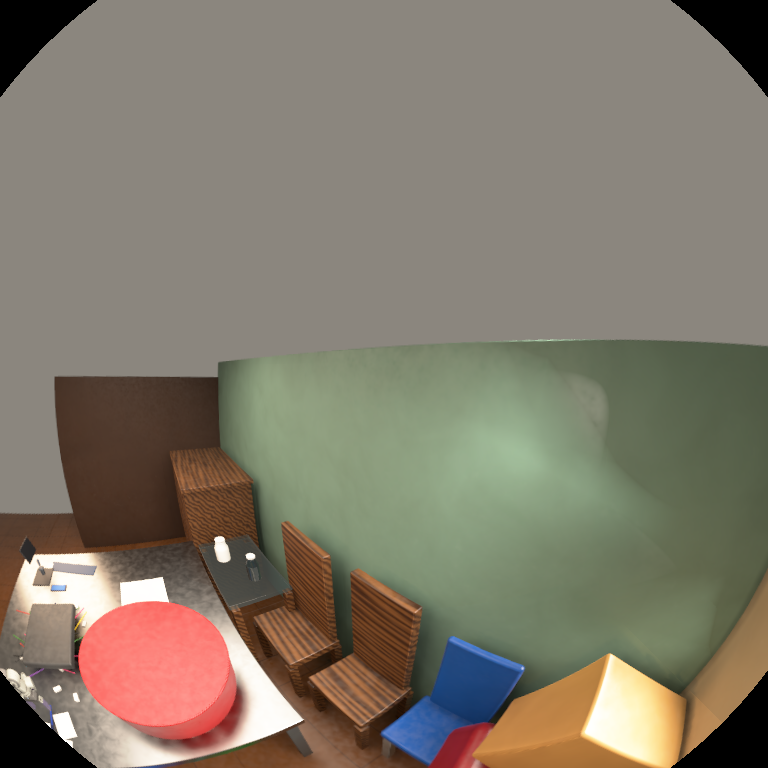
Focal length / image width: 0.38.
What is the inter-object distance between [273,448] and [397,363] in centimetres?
140.1

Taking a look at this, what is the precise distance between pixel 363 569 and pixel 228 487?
1.472m

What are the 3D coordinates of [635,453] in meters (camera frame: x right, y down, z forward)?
(0.697, 0.193, 0.570)

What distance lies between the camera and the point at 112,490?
2.261 m

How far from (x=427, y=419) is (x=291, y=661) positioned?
5.691 feet

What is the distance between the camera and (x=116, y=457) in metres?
2.349

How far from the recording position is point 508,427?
861 mm

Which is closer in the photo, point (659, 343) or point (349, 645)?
point (659, 343)

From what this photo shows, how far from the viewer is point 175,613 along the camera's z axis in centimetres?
91.3

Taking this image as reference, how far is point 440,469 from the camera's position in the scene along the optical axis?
1.043m

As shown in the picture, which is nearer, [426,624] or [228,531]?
[426,624]

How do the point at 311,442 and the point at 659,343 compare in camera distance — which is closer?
the point at 659,343

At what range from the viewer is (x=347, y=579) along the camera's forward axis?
146.9 centimetres

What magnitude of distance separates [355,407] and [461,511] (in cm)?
69.2

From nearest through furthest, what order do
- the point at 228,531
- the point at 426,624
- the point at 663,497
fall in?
the point at 663,497, the point at 426,624, the point at 228,531

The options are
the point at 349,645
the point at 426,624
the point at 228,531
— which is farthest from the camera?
the point at 228,531

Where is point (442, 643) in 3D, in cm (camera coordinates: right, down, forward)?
(28.3, 125.4, 97.7)

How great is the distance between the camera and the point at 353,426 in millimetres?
1396

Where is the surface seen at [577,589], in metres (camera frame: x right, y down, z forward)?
(0.639, 0.678, 0.628)

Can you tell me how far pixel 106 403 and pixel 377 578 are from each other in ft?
11.405

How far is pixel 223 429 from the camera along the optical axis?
10.584ft

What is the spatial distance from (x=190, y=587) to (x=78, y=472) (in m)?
2.384

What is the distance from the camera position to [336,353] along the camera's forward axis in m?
1.493
